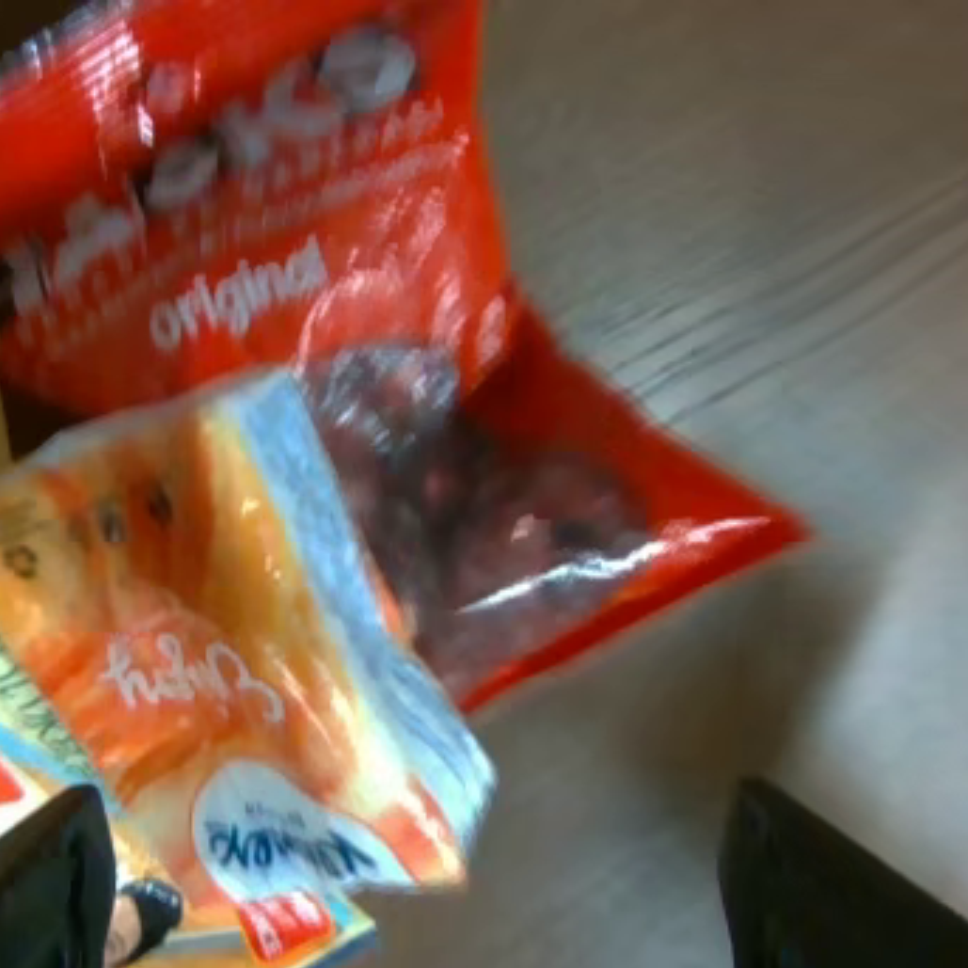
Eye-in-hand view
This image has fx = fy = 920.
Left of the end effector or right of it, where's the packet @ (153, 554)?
Hmm, left.

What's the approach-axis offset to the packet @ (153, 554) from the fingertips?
28 millimeters forward.

